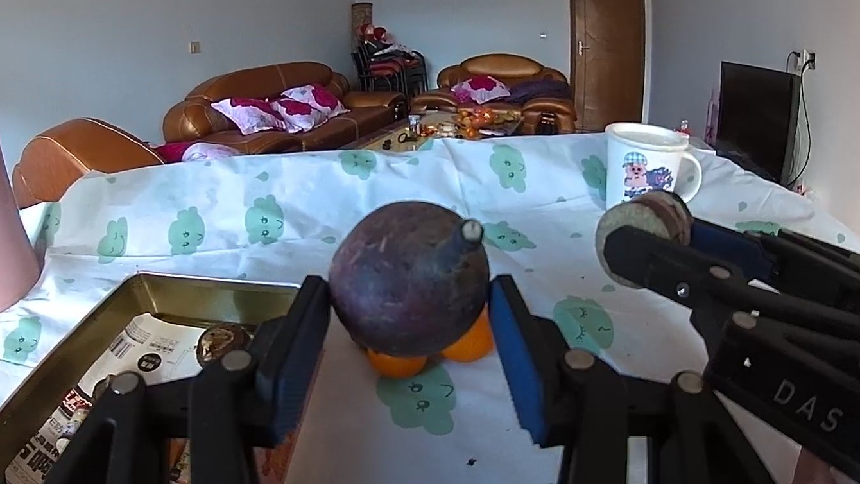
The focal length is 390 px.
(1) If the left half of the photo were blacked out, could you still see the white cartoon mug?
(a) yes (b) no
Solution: a
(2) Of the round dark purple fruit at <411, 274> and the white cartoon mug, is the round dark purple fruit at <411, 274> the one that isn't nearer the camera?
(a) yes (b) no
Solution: b
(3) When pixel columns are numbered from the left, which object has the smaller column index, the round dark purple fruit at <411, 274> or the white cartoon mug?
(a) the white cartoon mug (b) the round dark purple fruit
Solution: b
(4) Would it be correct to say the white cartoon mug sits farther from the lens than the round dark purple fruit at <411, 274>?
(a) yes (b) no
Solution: a
